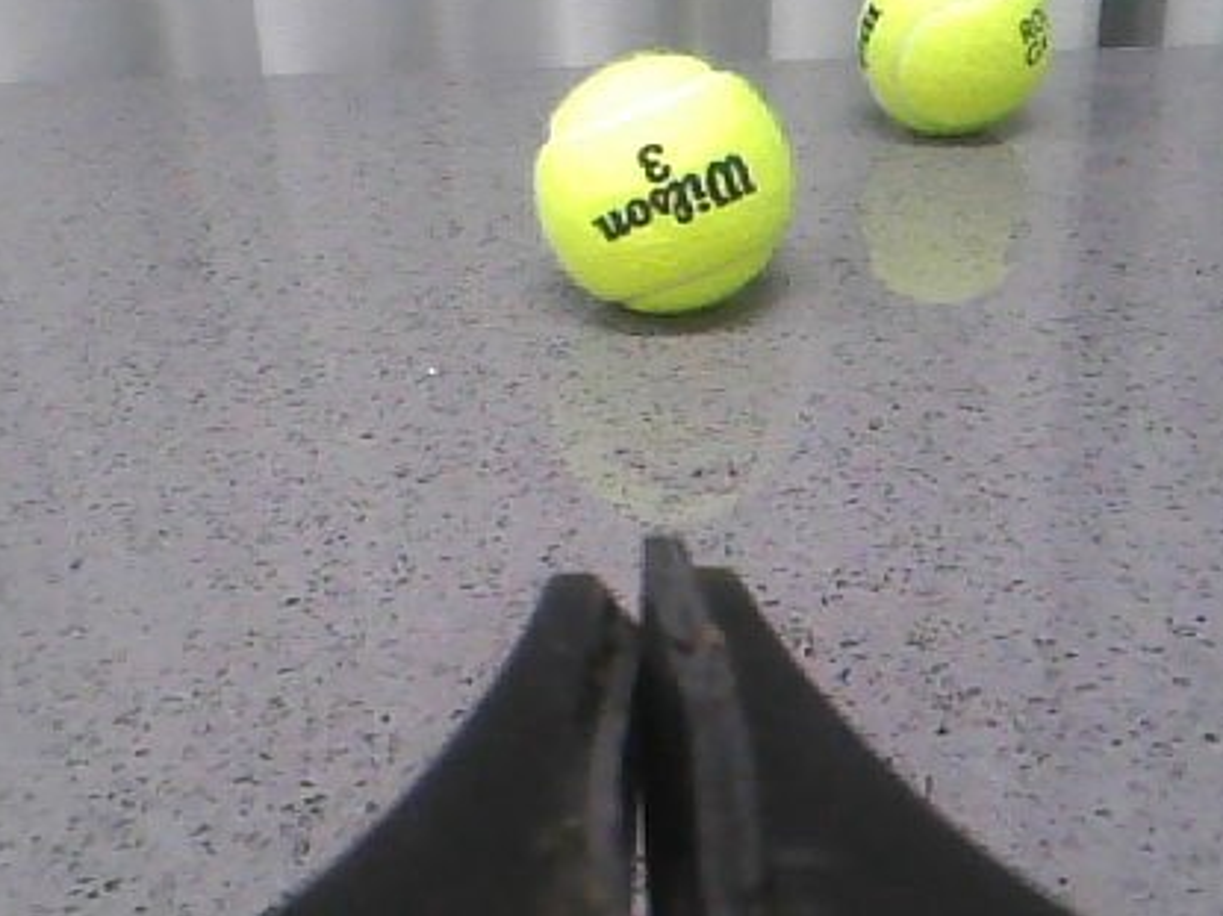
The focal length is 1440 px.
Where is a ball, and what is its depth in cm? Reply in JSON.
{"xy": [667, 166], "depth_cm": 35.2}
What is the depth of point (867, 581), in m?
0.269
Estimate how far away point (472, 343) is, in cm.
37.7
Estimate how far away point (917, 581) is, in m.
0.269
